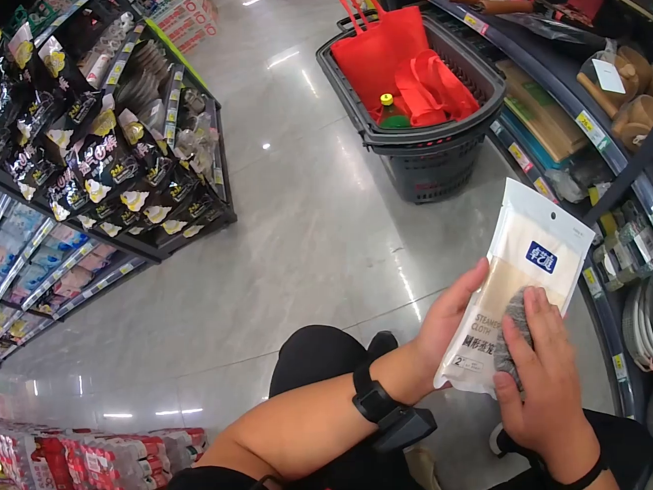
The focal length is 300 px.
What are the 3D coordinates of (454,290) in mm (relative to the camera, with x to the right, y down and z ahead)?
(115, 41, 254)

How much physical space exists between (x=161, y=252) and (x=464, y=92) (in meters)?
1.351

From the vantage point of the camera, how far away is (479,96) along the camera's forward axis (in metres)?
0.650

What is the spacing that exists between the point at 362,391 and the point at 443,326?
0.361 feet

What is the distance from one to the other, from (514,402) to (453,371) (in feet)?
0.256

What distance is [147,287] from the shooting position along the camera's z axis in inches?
52.87

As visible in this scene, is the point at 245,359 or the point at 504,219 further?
the point at 245,359

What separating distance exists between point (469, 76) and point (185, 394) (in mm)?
1472

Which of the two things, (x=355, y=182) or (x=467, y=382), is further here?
(x=355, y=182)

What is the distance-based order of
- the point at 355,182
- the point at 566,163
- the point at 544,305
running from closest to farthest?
the point at 544,305
the point at 566,163
the point at 355,182

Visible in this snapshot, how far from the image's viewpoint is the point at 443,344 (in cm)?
25.5

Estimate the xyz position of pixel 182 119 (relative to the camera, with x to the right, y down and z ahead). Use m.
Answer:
(-0.703, -0.617, 1.277)

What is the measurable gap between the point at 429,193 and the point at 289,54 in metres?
1.348

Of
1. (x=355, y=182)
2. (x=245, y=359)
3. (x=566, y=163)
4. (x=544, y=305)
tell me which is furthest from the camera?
(x=355, y=182)

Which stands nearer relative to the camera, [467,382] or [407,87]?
[467,382]

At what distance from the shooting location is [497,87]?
1.820 feet

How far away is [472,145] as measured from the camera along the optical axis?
26.45 inches

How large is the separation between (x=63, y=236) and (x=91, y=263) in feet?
1.220

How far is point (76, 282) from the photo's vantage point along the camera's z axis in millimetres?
1234

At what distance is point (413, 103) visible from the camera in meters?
0.740

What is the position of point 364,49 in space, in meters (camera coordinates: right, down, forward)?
(0.110, -0.551, 0.723)

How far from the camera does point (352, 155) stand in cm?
115.5

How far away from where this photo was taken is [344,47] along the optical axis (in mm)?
736
